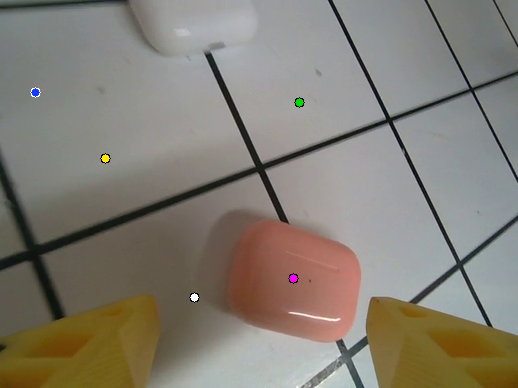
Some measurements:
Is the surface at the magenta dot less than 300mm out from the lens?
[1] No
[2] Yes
[2] Yes
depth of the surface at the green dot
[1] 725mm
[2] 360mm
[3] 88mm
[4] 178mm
[4] 178mm
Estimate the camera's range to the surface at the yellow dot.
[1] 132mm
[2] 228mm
[1] 132mm
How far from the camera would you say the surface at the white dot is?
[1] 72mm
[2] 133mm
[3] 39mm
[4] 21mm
[2] 133mm
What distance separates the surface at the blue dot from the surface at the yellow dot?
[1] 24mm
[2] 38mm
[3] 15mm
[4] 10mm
[2] 38mm
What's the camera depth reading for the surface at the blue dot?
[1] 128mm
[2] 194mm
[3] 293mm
[1] 128mm
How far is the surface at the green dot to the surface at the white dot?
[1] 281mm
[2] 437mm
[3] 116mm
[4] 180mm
[3] 116mm
